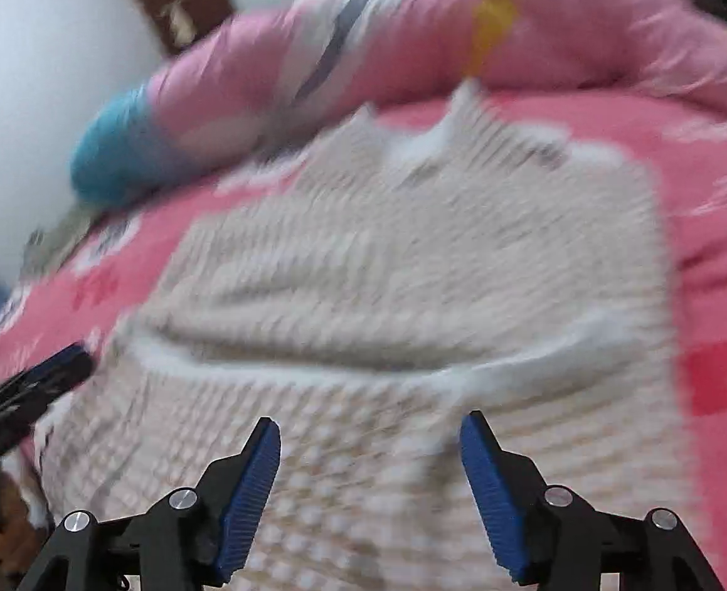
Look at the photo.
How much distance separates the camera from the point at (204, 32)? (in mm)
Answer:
around 2106mm
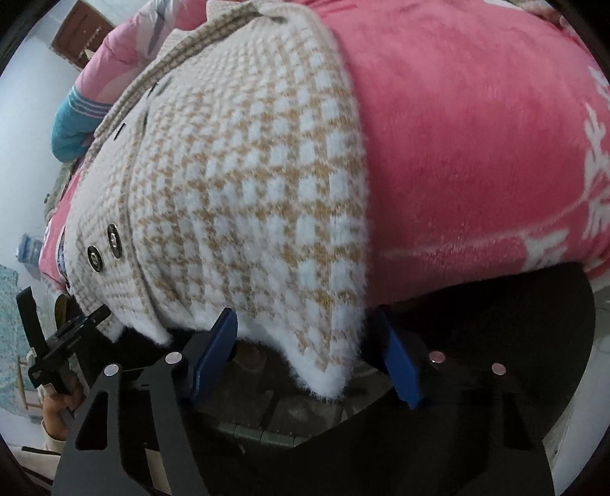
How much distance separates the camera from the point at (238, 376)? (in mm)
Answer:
around 647mm
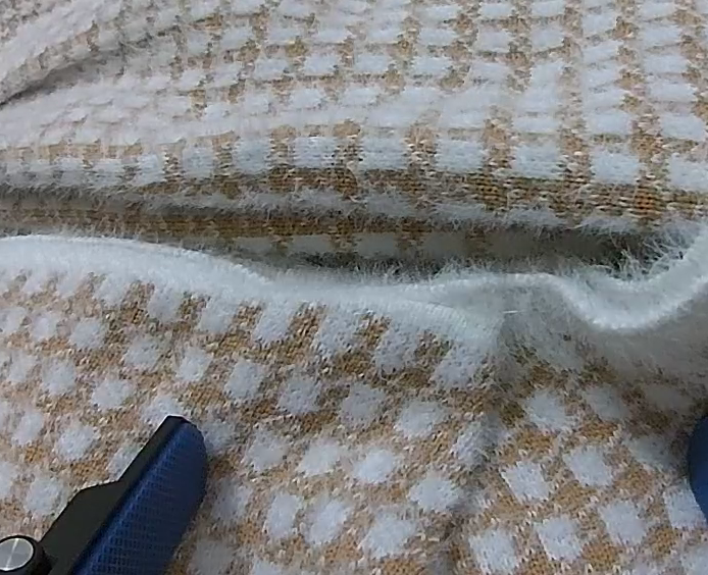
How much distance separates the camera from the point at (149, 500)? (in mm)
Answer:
around 92mm
